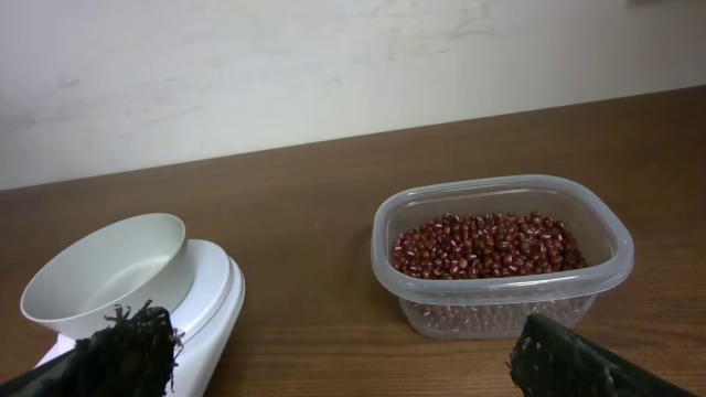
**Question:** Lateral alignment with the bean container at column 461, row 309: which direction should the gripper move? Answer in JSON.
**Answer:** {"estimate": "right"}

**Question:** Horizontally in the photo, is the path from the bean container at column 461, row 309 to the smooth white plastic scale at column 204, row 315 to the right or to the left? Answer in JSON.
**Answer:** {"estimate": "left"}

